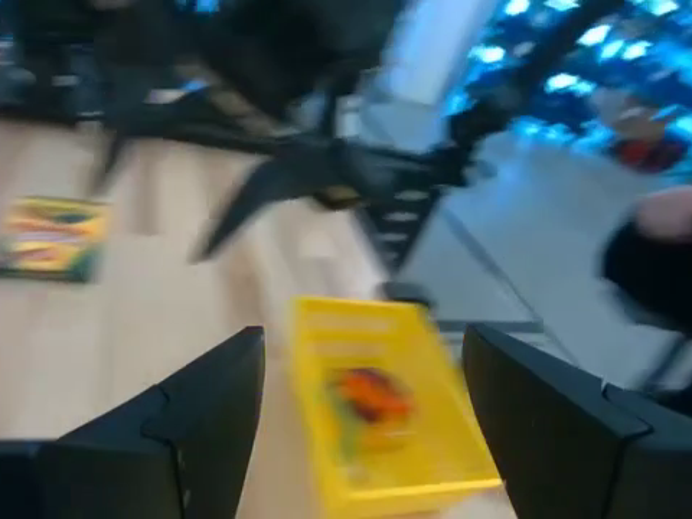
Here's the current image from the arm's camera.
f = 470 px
Q: How much farther into the scene does pixel 609,133 lie than pixel 192,303 (m)? Format: JSON
A: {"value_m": 4.315}
Q: I want to know how far pixel 45,284 is from the camera. I need it in m. Format: JSON
A: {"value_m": 0.345}
Q: How far does pixel 597,339 lie from the point of view of this shot (m)? Format: JSON
A: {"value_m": 2.271}
Q: How far away does pixel 54,117 sit from the point where this was shot (m)? Format: JSON
A: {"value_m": 0.532}
Q: distance from pixel 45,284 to pixel 336,85 (m)? Format: JSON
A: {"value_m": 0.272}
Q: Which one is closer up, pixel 453,267 or pixel 336,85? Format: JSON
A: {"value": "pixel 336,85"}
Q: Distance from pixel 453,267 to pixel 609,133 (m)? Format: JSON
A: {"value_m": 3.349}
